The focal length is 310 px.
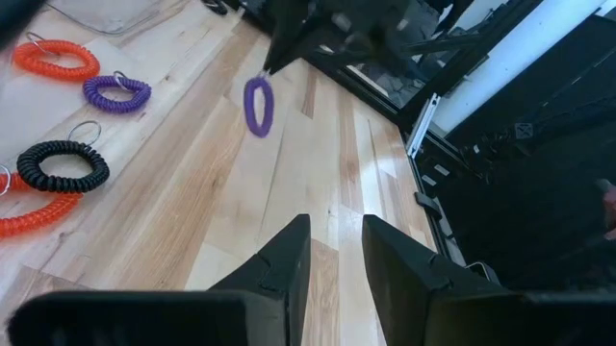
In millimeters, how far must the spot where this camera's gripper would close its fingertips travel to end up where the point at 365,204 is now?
319

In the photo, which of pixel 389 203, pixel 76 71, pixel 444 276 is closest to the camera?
pixel 444 276

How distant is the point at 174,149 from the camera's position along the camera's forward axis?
0.926ft

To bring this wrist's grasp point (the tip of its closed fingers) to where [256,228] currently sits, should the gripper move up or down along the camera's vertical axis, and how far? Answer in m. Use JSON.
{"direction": "down", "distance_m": 0.028}

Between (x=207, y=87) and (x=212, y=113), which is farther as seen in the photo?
(x=207, y=87)

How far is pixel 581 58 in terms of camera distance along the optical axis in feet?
7.640

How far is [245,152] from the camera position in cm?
34.1

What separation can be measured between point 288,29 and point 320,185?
185 mm

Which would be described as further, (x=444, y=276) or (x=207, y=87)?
(x=207, y=87)

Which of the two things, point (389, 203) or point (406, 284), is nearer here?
point (406, 284)

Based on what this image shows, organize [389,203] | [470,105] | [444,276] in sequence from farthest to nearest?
[470,105] > [389,203] > [444,276]

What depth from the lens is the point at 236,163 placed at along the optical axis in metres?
0.320

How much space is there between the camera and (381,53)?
264mm

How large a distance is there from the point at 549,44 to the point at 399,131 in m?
2.850

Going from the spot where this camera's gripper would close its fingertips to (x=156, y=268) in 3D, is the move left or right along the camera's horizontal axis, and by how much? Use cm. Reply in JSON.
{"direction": "left", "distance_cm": 11.3}

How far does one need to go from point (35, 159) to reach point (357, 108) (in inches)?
21.48

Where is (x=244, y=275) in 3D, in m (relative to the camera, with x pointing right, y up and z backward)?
(-0.013, -0.020, -0.064)

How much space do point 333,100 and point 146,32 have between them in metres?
0.329

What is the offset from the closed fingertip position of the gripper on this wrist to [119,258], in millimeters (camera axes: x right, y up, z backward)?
(-132, -34, -88)

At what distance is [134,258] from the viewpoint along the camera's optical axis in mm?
203

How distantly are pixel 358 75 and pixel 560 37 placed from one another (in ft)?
9.461

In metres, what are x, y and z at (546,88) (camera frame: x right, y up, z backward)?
(1.885, 0.696, -2.461)

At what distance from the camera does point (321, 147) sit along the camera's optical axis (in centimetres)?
45.0

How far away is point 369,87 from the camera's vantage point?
71.2 cm

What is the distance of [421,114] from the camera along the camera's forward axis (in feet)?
2.219

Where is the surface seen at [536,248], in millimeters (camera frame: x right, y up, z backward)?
(1356, -434, -1846)

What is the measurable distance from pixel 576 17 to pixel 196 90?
3.403 m
